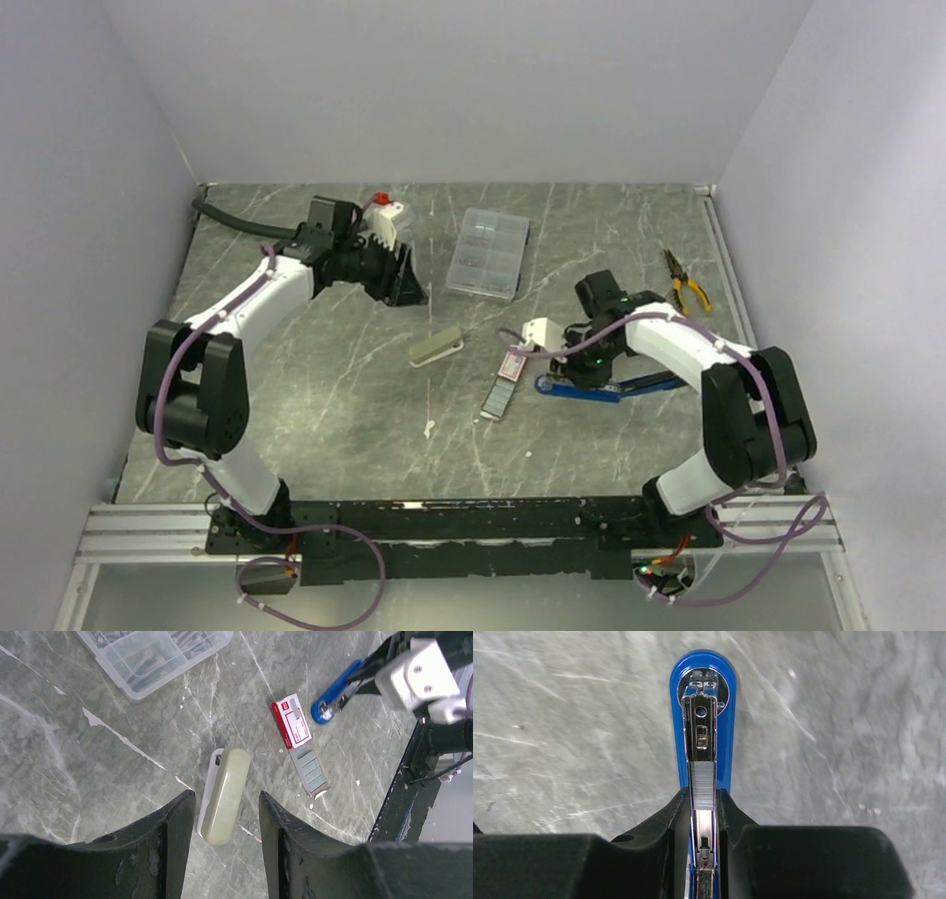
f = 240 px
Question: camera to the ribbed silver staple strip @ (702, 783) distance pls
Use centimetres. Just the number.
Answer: 13.6

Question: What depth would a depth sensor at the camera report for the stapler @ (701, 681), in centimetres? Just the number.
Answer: 12.2

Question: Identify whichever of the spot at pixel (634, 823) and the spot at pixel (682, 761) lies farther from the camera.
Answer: spot at pixel (634, 823)

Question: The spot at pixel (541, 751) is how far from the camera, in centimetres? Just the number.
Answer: 16.0

